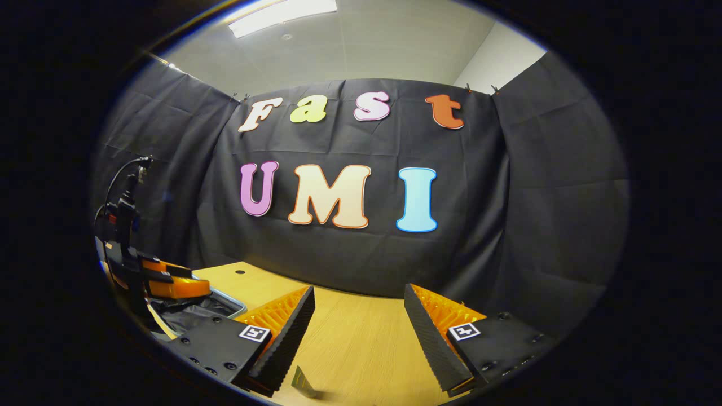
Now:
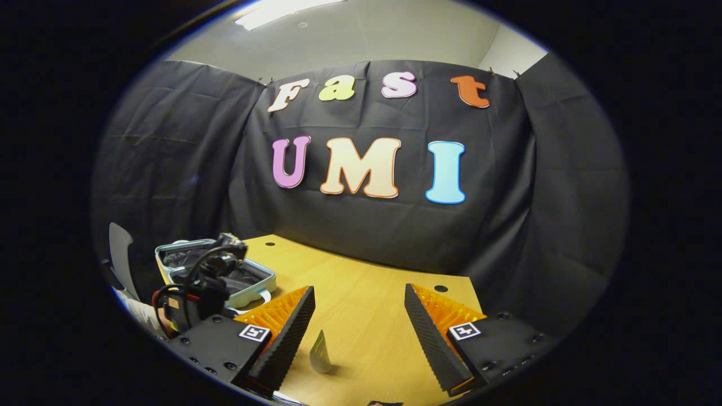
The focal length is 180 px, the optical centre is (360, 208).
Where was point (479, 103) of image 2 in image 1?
[452, 124]
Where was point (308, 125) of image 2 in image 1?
[276, 149]
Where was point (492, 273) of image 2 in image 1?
[468, 294]
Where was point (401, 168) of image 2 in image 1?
[371, 196]
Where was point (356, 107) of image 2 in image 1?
[327, 131]
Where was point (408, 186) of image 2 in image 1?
[378, 216]
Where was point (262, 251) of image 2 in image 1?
[232, 280]
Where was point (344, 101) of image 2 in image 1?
[315, 124]
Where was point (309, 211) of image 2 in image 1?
[278, 241]
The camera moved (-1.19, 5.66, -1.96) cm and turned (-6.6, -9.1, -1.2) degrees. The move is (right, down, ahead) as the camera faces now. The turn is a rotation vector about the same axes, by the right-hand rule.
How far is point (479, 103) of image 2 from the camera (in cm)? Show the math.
Match in image 1: (452, 124)
Lens distortion: too large to triangulate
Depth ~ 61.4 cm
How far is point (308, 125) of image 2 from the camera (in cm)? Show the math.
Match in image 1: (276, 149)
Lens distortion: too large to triangulate
Depth ~ 87.7 cm
